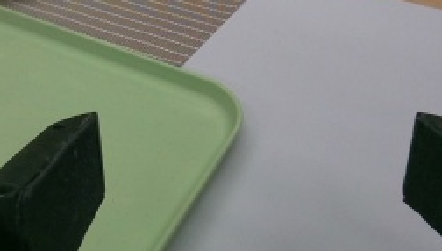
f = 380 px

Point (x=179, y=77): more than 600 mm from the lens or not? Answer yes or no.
No.
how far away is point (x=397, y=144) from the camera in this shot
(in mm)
222
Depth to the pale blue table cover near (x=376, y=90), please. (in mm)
260
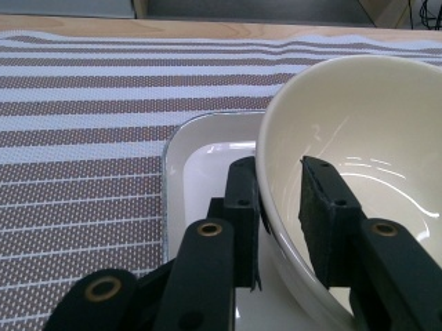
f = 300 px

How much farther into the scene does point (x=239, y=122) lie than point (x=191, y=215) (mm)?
25
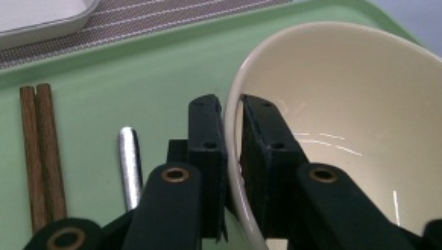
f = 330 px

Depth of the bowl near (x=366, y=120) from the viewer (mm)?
157
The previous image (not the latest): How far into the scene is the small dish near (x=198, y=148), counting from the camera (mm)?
174
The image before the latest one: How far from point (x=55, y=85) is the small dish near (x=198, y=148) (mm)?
104
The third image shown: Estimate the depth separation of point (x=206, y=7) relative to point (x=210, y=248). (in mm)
104
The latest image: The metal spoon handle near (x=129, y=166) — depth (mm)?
159
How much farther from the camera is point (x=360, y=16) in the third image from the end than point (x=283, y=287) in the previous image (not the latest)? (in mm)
206
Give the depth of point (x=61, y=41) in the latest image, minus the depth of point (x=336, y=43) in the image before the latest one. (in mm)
-81
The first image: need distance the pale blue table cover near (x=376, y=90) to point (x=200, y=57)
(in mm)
124
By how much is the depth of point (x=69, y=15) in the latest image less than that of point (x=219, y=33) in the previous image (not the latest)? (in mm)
81
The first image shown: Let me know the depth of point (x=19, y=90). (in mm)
229
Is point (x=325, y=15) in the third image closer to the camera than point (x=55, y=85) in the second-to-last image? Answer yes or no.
No.
